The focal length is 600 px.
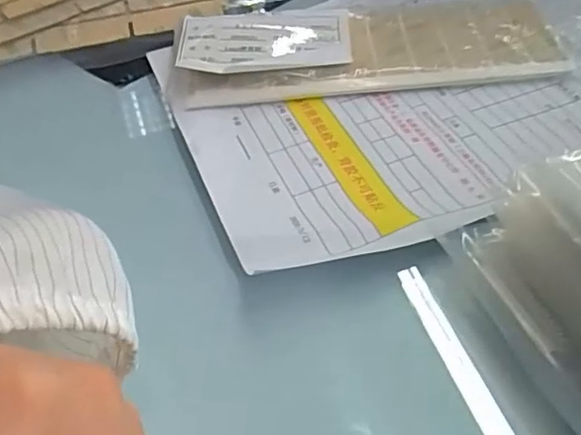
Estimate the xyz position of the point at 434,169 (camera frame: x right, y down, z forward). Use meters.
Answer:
(0.070, -0.023, 0.295)

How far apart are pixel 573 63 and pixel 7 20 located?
342 mm

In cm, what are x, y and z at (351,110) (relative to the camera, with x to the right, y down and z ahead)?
(3.3, -5.8, 32.9)

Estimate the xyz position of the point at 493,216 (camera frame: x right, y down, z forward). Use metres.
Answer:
(0.087, 0.000, 0.263)

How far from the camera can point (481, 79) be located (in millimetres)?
335

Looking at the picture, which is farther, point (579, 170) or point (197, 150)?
point (197, 150)

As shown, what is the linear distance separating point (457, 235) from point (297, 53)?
14.7 centimetres

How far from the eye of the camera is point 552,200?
0.221 m

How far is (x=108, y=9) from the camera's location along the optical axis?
0.387 meters

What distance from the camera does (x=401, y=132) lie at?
0.315 metres

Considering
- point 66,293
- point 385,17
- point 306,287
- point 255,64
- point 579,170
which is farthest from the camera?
point 385,17

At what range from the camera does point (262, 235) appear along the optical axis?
0.272 metres

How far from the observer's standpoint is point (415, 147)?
0.308m

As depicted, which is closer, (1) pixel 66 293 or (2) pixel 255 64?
(1) pixel 66 293

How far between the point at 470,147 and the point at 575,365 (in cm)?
12.8

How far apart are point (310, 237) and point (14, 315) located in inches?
5.49

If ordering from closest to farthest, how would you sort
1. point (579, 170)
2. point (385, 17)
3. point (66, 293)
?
1. point (66, 293)
2. point (579, 170)
3. point (385, 17)

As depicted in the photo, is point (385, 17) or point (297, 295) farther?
point (385, 17)

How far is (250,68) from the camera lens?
337 millimetres

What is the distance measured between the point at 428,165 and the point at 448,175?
12mm

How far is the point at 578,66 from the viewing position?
0.338 m

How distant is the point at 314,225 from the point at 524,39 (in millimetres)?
180

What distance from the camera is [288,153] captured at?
0.309 meters
